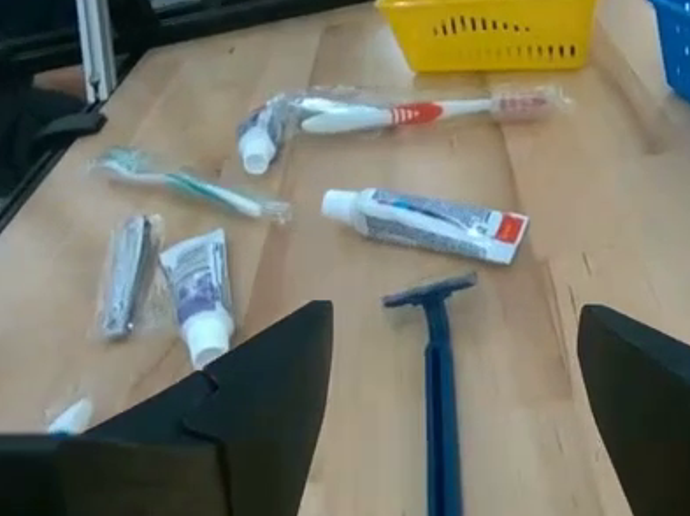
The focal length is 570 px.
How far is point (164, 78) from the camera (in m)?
0.523
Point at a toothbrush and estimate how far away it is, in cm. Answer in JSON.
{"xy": [341, 118], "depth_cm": 36.9}
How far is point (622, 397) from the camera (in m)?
0.087
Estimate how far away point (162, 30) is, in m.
0.588
